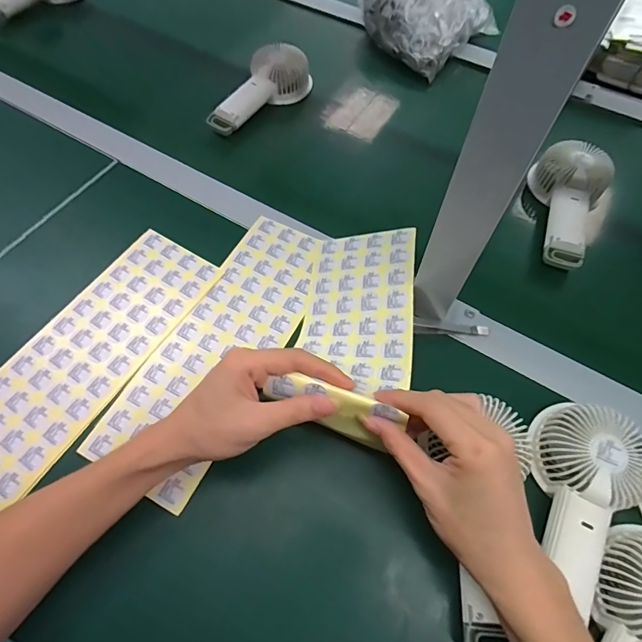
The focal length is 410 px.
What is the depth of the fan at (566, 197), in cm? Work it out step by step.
Endpoints: (587, 142), (543, 262)
Real size ≈ 14.9 cm
Size in the image = sqrt((587 - 543)^2 + (262 - 142)^2) = 128 px
Depth = focal length * real size / size in the image = 410 * 14.9 / 128 = 47.7 cm
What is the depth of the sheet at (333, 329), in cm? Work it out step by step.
Endpoints: (407, 228), (326, 428)
Real size ≈ 20.0 cm
Size in the image = sqrt((407 - 326)^2 + (428 - 228)^2) = 216 px
Depth = focal length * real size / size in the image = 410 * 20.0 / 216 = 38.0 cm
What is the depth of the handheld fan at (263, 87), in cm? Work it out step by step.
Endpoints: (206, 118), (309, 68)
Real size ≈ 15.6 cm
Size in the image = sqrt((309 - 206)^2 + (118 - 68)^2) = 114 px
Depth = focal length * real size / size in the image = 410 * 15.6 / 114 = 56.1 cm
